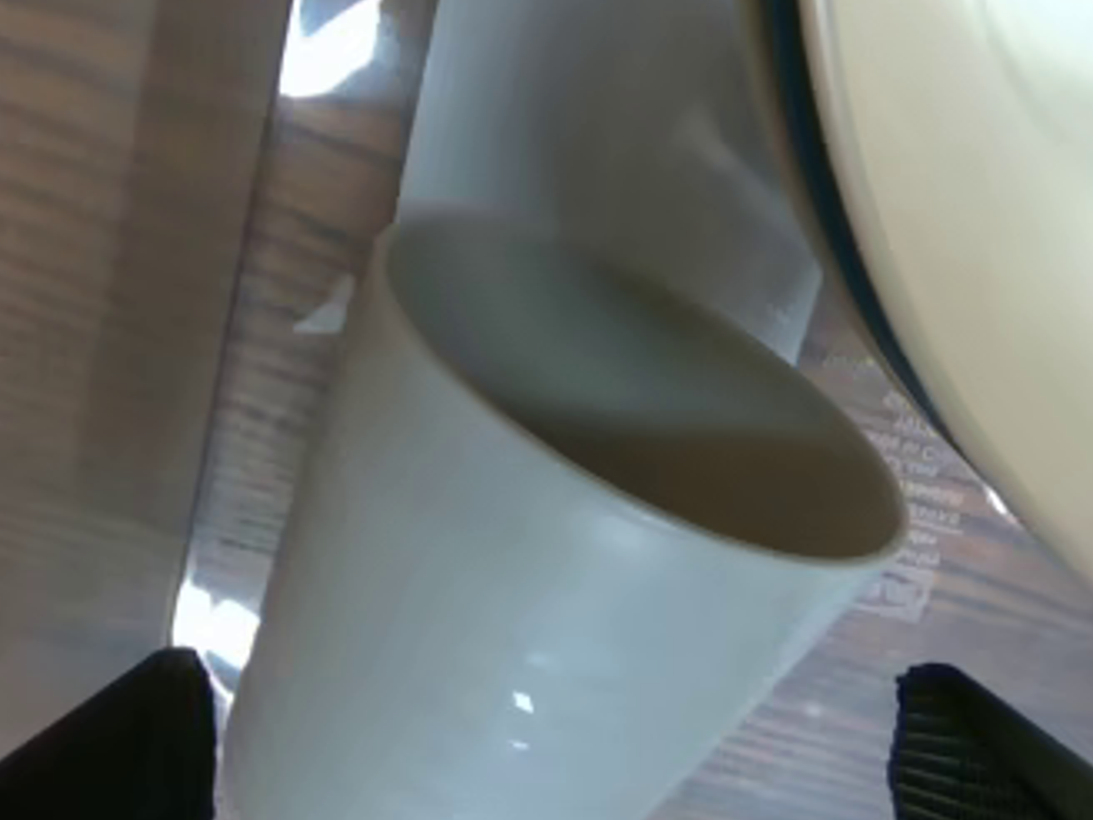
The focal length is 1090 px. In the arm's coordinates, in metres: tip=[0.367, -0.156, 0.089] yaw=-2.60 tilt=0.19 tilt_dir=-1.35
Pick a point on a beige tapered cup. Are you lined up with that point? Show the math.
Beige tapered cup: pixel (594, 528)
Going straight down, the gripper lands at: (541, 577)
Offset right in the picture: about 0.005 m
Offset up in the picture: about 0.007 m
Picture right, in the arm's axes = (cos(yaw), sin(yaw)) = (cos(-2.60), sin(-2.60)) = (-0.857, -0.516)
Picture up, in the arm's axes = (-sin(yaw), cos(yaw)) = (0.516, -0.857)
Move = offset right * picture right + offset up * picture up = 0.005 * (-0.857, -0.516) + 0.007 * (0.516, -0.857) = (-0.001, -0.009) m
Target = tip + move = (0.367, -0.156) + (-0.001, -0.009) = (0.366, -0.165) m
Length of the move = sqrt((-0.001)^2 + (-0.009)^2) = 0.009 m
Lined up (within 0.02 m)? 0.009 < 0.02, so yes
